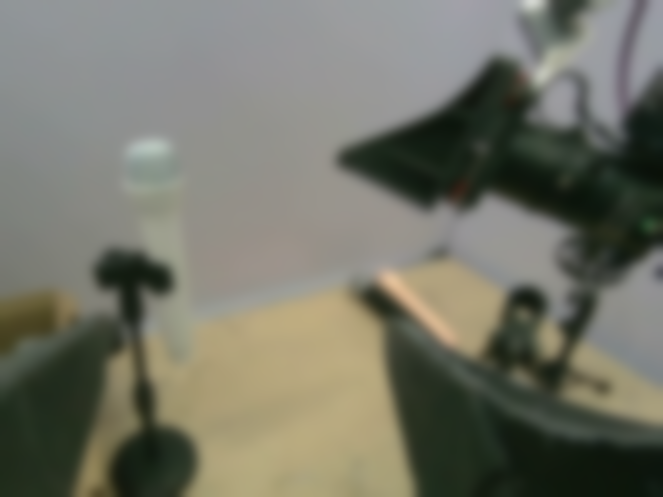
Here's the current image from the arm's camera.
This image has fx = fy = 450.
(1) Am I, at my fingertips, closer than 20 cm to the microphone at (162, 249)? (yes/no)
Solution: no
